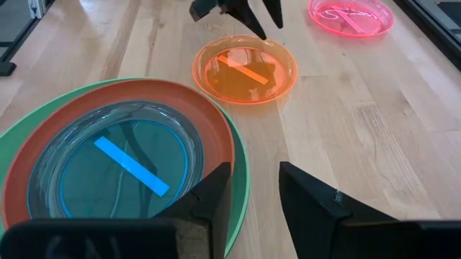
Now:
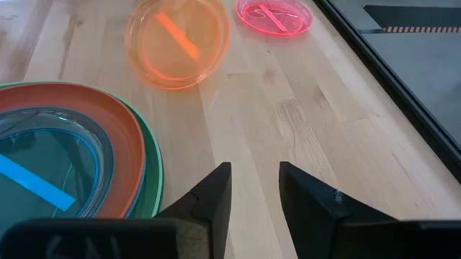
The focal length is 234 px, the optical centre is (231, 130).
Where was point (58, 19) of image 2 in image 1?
[144, 22]
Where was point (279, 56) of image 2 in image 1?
[355, 59]
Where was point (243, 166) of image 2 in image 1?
[321, 171]
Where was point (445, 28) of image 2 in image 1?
out of view
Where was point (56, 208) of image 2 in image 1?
[153, 193]
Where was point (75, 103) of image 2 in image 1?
[168, 98]
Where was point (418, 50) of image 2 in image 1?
out of view
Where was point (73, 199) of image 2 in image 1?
[168, 187]
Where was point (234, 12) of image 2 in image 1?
[306, 12]
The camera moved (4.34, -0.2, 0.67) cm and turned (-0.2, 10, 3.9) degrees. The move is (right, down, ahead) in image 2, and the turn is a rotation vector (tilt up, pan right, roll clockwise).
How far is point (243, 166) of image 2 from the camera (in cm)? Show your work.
In image 1: (321, 171)
Lens distortion: small
Without the rotation = (321, 171) rotated by (0.2, -10, -3.9) degrees = (279, 164)
Disparity in x = 279 - 243 = 36 px
Pixels from centre = 279 - 231 = 48 px
Depth = (focal length * move right - pixels from centre * move ahead) / disparity = (234 * 4.34 - 48 * 0.67) / 36 = (1015.56 - 32.16) / 36 = 983.4 / 36 = 27.3 cm
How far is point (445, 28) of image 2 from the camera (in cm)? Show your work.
In image 1: out of view, so can't triangulate
Depth by eye ~ 237.6 cm
